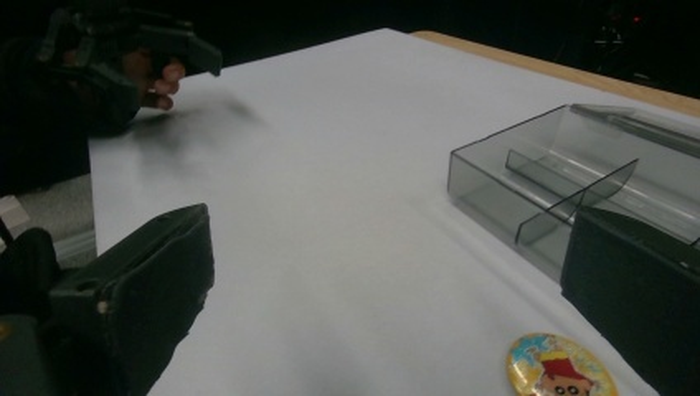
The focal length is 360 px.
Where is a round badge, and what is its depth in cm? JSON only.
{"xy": [555, 368], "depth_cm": 16.2}
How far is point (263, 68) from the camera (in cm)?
54.0
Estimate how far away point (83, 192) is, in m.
1.58
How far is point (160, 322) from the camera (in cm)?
6.6
